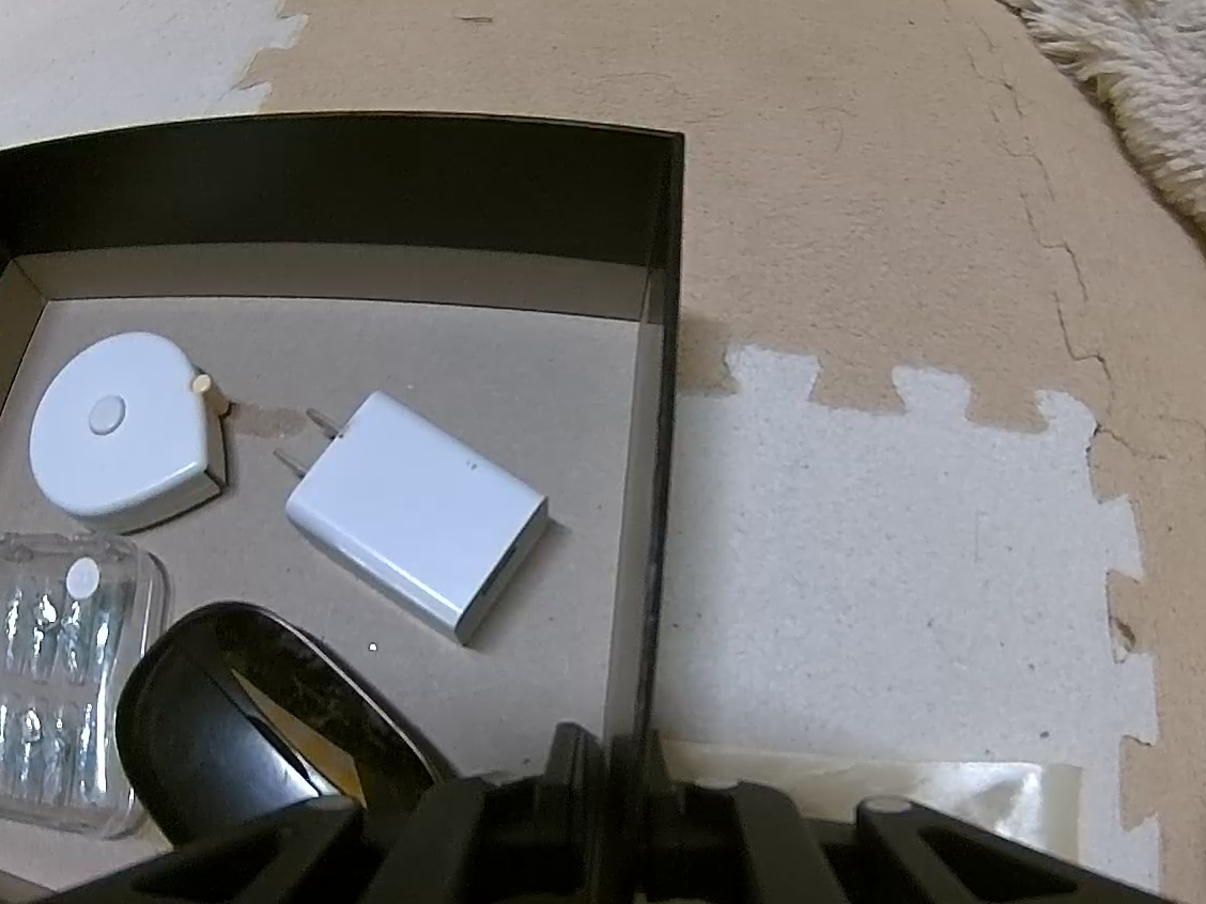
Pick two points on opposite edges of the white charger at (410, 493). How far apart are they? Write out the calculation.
Physical size: about 3.5 cm
Edges: (356, 574), (450, 435)
Apparent size = sqrt((450 - 356)^2 + (574 - 435)^2) = 168 px
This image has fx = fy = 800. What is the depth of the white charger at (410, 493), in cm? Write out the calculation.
Depth = focal length * physical size / apparent size = 800 * 3.5 / 168 = 16.7 cm
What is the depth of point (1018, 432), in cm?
20.4
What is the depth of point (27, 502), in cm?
17.7
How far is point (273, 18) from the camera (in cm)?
24.7
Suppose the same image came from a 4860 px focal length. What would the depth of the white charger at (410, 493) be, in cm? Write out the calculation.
Depth = focal length * physical size / apparent size = 4860 * 3.5 / 168 = 101.2 cm
